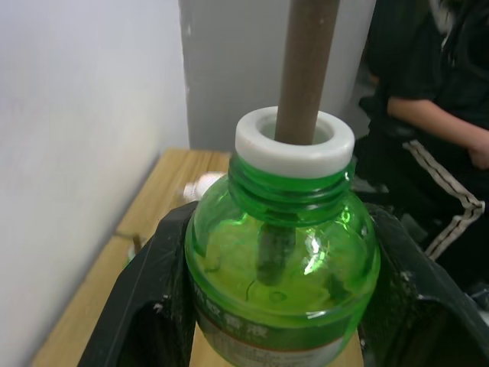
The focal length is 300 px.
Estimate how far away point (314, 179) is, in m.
0.057
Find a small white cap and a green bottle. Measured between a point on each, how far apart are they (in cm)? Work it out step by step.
Small white cap: pixel (325, 158), depth ≈ 5.6 cm
Green bottle: pixel (257, 317), depth ≈ 5.9 cm
Gap in the image plane ≈ 3.3 cm
Depth gap = 5.9 − 5.6 = 0.3 cm
Straight-line distance = √(gap in the image plane² + depth gap²) = √(3.3² + 0.3²) = 3.3 cm
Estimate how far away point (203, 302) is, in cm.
6.4
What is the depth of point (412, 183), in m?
0.854
